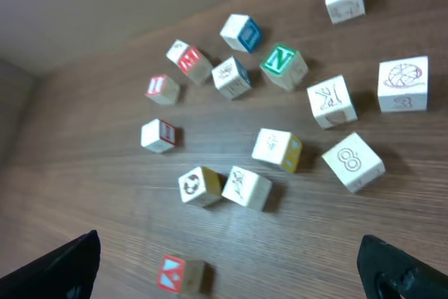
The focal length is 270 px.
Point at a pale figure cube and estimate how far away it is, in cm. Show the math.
Location: (356, 164)
Opposite edges: (339, 142), (370, 182)
Size in the image = √((370 − 339)² + (182 − 142)²) = 51 px
Physical size ≈ 3.8 cm
Depth = focal length × physical size / size in the image = 270 × 3.8 / 51 = 20.1 cm
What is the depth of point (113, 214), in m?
0.375
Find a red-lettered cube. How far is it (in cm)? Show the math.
Location: (163, 88)
Opposite edges: (148, 85), (178, 94)
Size in the image = √((178 − 148)² + (94 − 85)²) = 31 px
Physical size ≈ 4.1 cm
Depth = focal length × physical size / size in the image = 270 × 4.1 / 31 = 35.7 cm
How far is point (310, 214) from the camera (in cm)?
22.5
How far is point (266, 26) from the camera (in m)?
0.324
